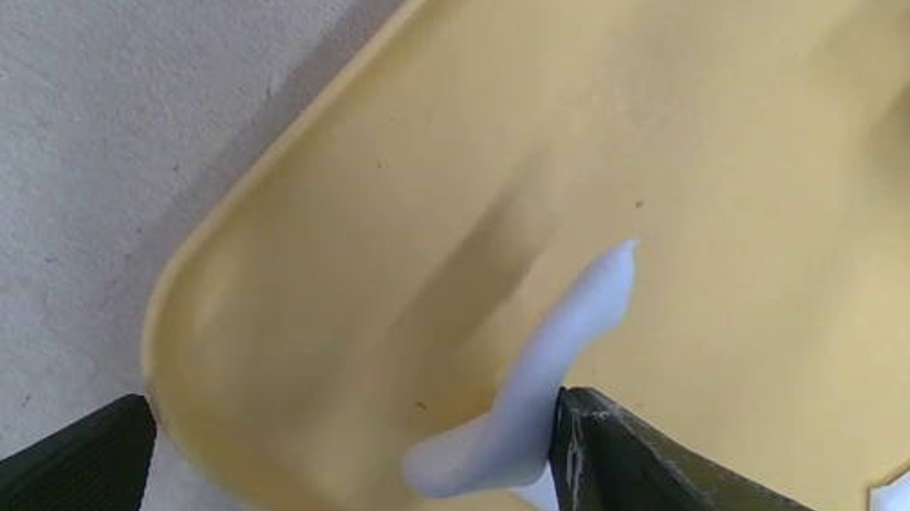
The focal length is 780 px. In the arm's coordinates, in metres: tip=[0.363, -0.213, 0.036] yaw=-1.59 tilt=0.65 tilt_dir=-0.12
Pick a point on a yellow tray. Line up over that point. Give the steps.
Yellow tray: at (668, 71)
Where the gripper would land: (356, 366)
Offset right in the image ≈ 0.066 m
Offset up in the image ≈ 0.063 m
Image right, in the arm's axes = (cos(yaw), sin(yaw)) = (cos(-1.59), sin(-1.59)) = (-0.019, -1.000)
Image up, in the arm's axes = (-sin(yaw), cos(yaw)) = (1.000, -0.019)
Move = offset right × image right + offset up × image up = 0.066 × (-0.019, -1.000) + 0.063 × (1.000, -0.019) = (0.062, -0.067) m
Goal = tip + move = (0.363, -0.213) + (0.062, -0.067) = (0.425, -0.280) m
Distance to move = √(0.062² + (-0.067)²) = 0.091 m
Lined up already (within 0.02 m)? 0.091 ≥ 0.02, so no
